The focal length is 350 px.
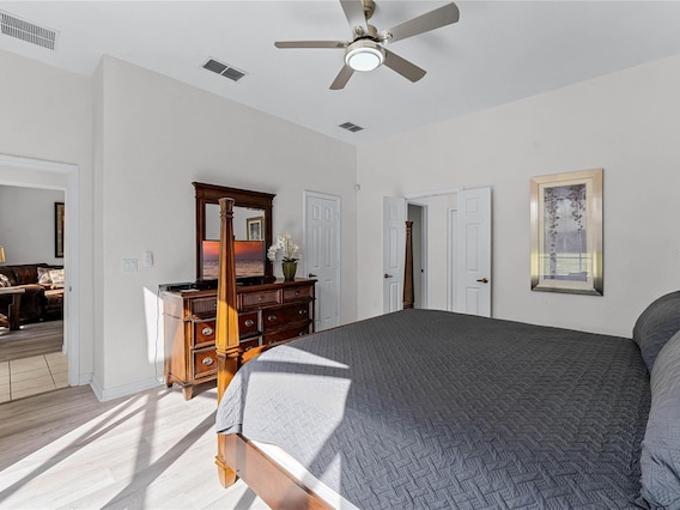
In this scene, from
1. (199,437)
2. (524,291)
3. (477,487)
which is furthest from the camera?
(524,291)

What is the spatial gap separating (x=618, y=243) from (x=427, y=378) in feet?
9.91

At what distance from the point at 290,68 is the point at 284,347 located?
2.65 m

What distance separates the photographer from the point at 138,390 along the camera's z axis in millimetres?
3110

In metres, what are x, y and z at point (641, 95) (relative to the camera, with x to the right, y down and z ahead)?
(2.71, -1.44, 3.21)

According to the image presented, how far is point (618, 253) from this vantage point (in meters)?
3.33

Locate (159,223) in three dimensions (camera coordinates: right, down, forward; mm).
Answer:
(-1716, -301, 3275)

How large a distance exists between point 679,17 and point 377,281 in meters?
3.87

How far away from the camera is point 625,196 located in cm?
330

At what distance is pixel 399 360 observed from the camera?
1.64 metres

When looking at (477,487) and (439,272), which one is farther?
(439,272)

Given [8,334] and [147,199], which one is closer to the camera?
[147,199]

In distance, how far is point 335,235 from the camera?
5.15 m

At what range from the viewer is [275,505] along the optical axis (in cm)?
143

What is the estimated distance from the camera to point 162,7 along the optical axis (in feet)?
7.84

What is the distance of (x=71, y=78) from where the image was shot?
3130 millimetres

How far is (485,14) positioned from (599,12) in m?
0.78

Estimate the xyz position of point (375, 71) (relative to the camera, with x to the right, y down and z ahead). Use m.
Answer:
(0.33, -1.72, 3.28)

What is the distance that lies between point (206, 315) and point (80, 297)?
127cm

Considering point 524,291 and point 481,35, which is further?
point 524,291

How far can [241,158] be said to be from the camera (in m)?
3.96

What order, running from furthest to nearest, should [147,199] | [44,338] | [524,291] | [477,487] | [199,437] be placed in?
[44,338], [524,291], [147,199], [199,437], [477,487]

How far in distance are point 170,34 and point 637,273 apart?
4477 mm
